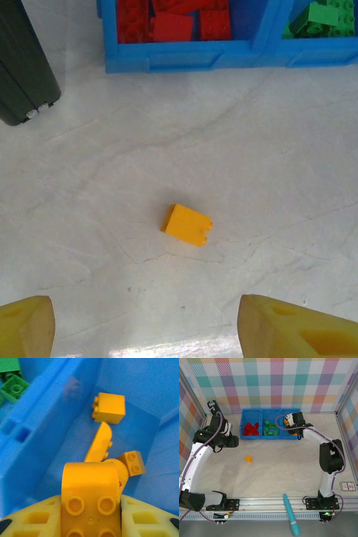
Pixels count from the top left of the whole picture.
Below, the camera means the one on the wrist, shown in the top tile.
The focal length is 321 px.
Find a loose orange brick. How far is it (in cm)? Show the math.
Pixel: (188, 224)
Edges: (166, 216), (207, 233)
Size in pixels = sqrt((207 - 166)^2 + (233 - 216)^2) = 44 px
Real size ≈ 4.3 cm
Distance from the camera = focal length * real size / size in pixels = 321 * 4.3 / 44 = 31.4 cm
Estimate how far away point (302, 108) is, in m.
0.366
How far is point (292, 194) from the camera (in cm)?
35.8
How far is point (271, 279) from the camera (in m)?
0.349
